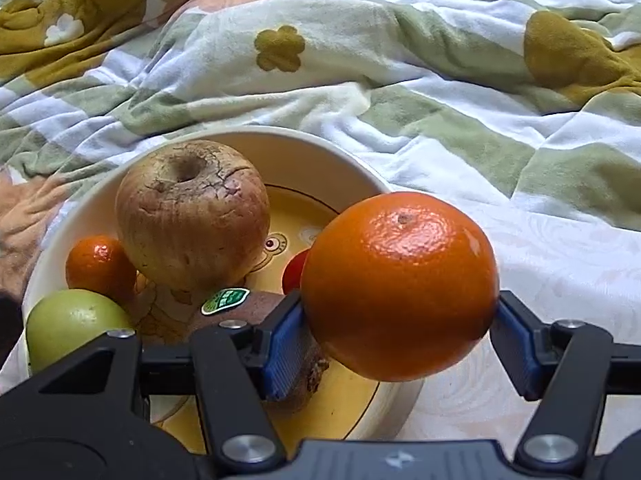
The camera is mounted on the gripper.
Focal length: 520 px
Pushing the large orange at column 400, row 278 to the mandarin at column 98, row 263 moves it, in depth from the camera, farther
Moving the mandarin over to the large orange at column 400, row 278 requires a horizontal shift in the frame to the right.
direction to move the green fruit at column 64, row 319 to reach the large orange at column 400, row 278, left or right: right
